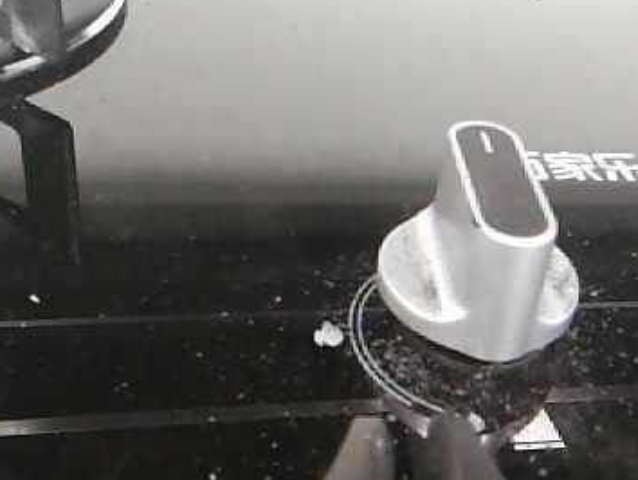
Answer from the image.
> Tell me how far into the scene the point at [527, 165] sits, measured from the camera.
0.179 m
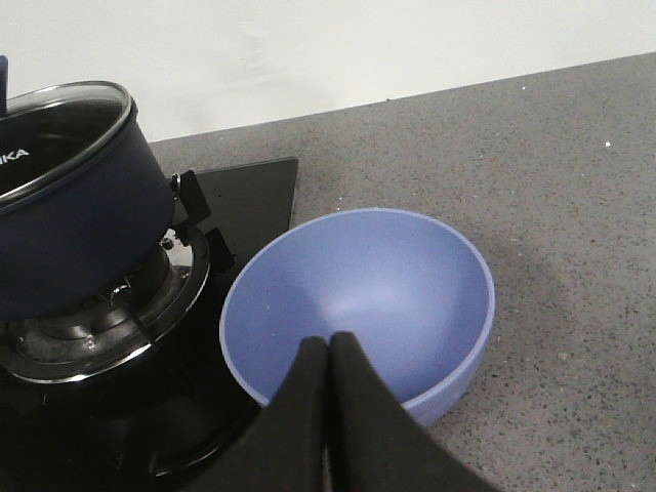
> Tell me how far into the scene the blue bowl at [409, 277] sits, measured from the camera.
0.346 m
